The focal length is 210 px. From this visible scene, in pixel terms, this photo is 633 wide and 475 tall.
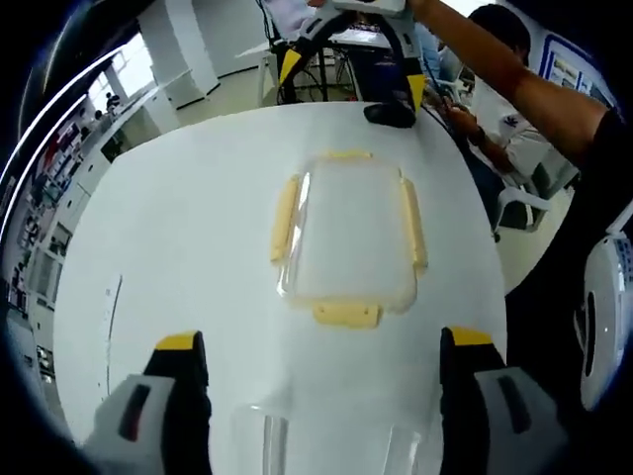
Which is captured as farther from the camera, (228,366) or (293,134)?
(293,134)

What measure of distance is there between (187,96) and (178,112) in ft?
1.094

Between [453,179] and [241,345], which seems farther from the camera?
[453,179]

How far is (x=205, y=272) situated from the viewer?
8.81 inches

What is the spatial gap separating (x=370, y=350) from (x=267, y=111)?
0.491 metres

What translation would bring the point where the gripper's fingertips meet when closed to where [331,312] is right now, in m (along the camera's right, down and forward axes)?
(0.013, 0.022, 0.066)

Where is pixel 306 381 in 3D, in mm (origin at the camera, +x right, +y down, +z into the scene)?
(-14, 135, 160)

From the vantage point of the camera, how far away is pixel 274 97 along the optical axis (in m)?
2.073

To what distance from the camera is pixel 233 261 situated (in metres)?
0.228

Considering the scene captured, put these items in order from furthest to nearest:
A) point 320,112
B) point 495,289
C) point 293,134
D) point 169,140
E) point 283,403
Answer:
point 169,140 → point 320,112 → point 293,134 → point 495,289 → point 283,403

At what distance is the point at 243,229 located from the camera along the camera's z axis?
0.248 meters

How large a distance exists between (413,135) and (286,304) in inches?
13.36

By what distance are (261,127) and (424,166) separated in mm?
315

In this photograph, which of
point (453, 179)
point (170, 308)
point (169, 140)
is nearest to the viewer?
point (170, 308)

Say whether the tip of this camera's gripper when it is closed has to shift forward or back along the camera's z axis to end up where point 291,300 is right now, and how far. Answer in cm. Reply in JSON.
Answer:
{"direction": "forward", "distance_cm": 7.6}

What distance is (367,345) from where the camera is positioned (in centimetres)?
17.2

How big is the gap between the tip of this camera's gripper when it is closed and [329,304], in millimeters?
72

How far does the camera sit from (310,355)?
0.172m

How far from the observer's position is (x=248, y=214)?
25.9 centimetres

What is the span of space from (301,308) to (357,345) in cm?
6.6

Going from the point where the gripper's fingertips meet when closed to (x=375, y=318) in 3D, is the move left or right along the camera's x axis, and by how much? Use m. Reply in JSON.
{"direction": "right", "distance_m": 0.053}

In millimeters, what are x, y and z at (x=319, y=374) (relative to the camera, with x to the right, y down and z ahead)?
(-1, 128, 162)

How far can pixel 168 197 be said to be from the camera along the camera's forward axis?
304 millimetres

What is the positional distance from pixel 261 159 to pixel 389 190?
0.204 meters

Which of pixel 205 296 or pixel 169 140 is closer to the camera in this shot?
pixel 205 296

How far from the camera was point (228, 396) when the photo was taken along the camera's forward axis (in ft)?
0.498

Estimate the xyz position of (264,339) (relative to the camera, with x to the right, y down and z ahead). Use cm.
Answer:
(-5.6, 10.2, 18.2)
